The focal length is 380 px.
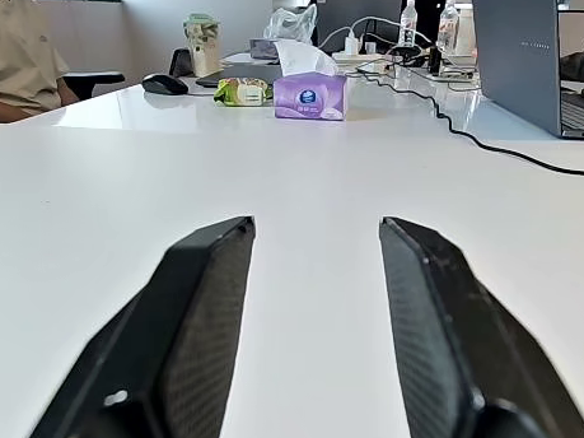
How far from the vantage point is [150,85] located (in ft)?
2.995

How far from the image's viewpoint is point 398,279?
0.083 meters

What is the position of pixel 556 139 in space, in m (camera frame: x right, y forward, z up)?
(0.398, 0.542, 0.120)

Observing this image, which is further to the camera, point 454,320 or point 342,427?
point 342,427

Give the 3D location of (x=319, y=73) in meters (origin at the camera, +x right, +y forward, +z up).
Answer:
(0.051, 0.680, 0.260)

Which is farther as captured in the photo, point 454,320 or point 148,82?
point 148,82

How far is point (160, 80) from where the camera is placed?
0.897m

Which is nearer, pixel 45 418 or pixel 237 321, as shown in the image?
pixel 45 418

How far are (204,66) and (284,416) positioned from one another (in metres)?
1.118

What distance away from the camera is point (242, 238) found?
3.54 inches

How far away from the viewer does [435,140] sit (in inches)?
21.84

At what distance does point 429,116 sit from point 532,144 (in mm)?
211

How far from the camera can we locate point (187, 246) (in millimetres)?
77

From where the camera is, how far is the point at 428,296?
0.208 ft

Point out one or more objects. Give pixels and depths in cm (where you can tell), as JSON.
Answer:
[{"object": "purple tissue box", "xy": [307, 96], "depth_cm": 66.7}, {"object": "black cable", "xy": [515, 154]}, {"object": "laptop", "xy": [554, 49], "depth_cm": 51.3}]

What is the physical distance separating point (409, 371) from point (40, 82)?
5.009 ft

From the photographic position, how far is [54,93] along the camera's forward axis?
1.340 meters

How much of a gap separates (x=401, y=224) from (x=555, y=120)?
24.38 inches
